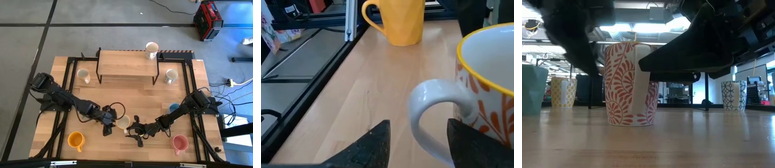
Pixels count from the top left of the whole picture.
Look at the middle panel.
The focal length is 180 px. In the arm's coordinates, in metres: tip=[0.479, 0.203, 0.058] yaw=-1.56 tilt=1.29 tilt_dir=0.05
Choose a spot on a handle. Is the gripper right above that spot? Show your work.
Handle: pixel (431, 118)
Spot straight below the gripper: (418, 130)
Error right in the picture ≈ 0.016 m
Error up in the picture ≈ 0.073 m
Picture right, in the arm's axes = (cos(yaw), sin(yaw)) = (cos(-1.56), sin(-1.56)) = (0.011, -1.000)
Picture up, in the arm's axes = (-sin(yaw), cos(yaw)) = (1.000, 0.011)
Move = error right × picture right + error up × picture up = 0.016 × (0.011, -1.000) + 0.073 × (1.000, 0.011) = (0.073, -0.015) m
New position = tip + move = (0.479, 0.203) + (0.073, -0.015) = (0.552, 0.188) m
Distance to move = √(0.073² + (-0.015)²) = 0.075 m
Lined up (within 0.02 m)? 0.075 ≥ 0.02, so no
